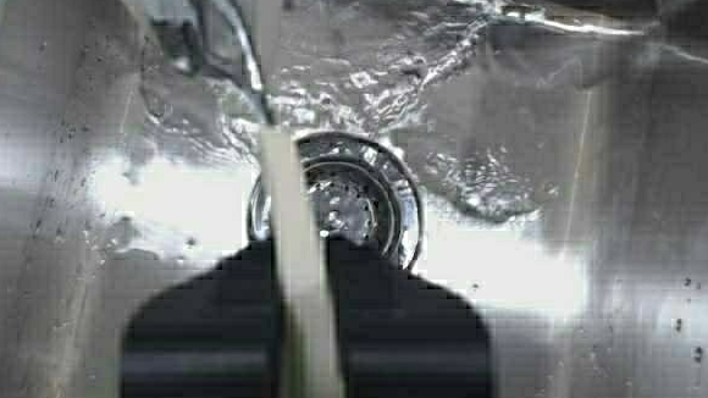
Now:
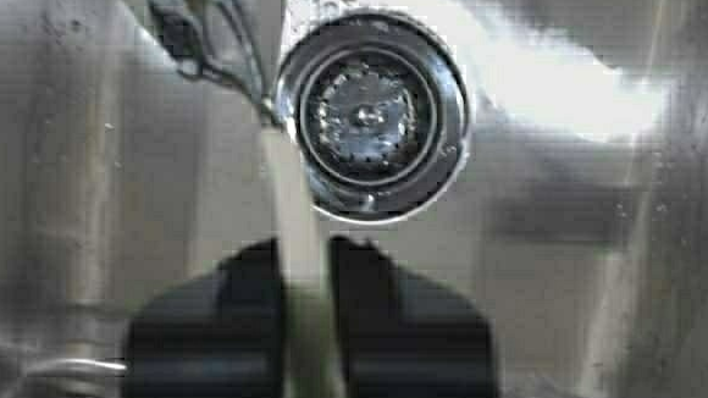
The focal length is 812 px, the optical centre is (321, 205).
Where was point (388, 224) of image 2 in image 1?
hidden
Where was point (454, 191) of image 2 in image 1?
hidden
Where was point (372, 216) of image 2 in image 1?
hidden
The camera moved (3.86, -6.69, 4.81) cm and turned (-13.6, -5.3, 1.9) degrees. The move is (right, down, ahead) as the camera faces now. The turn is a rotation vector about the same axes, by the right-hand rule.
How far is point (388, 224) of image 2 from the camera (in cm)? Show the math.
Same point in image 1: hidden, so can't triangulate
Estimated depth ≈ 43.0 cm
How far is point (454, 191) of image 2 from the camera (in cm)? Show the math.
Same point in image 1: hidden, so can't triangulate
Estimated depth ≈ 43.8 cm
